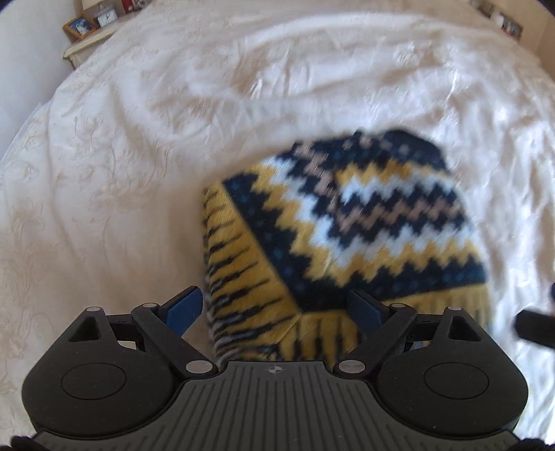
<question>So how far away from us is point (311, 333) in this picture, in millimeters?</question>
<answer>139 millimeters</answer>
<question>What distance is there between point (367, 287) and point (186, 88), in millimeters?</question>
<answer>330 millimeters</answer>
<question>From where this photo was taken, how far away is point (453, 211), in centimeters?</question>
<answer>17 centimeters</answer>
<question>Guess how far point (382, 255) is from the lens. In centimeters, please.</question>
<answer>16 centimeters</answer>
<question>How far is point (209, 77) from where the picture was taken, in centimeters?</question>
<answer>32 centimeters</answer>
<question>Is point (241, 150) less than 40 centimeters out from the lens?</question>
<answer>yes</answer>
